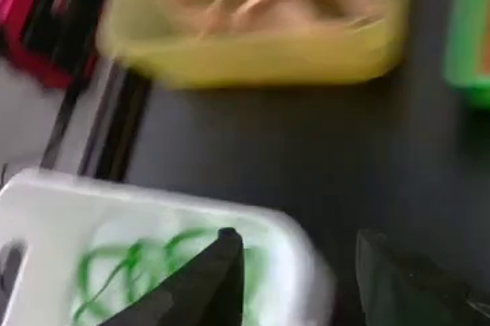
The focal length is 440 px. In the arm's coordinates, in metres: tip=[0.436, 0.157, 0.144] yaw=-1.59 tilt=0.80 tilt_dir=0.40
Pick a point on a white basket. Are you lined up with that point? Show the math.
White basket: pixel (138, 282)
Where the gripper would land if it went straight down: (385, 295)
Error right in the image ≈ -0.156 m
Error up in the image ≈ 0.012 m
Image right, in the arm's axes = (cos(yaw), sin(yaw)) = (cos(-1.59), sin(-1.59)) = (-0.019, -1.000)
Image up, in the arm's axes = (-sin(yaw), cos(yaw)) = (1.000, -0.019)
Move = error right · image right + error up · image up = -0.156 · (-0.019, -1.000) + 0.012 · (1.000, -0.019) = (0.015, 0.156) m
Target = tip + move = (0.436, 0.157) + (0.015, 0.156) = (0.451, 0.313) m
Distance to move = √(0.015² + 0.156²) = 0.157 m
Lined up (within 0.02 m)? 0.157 ≥ 0.02, so no
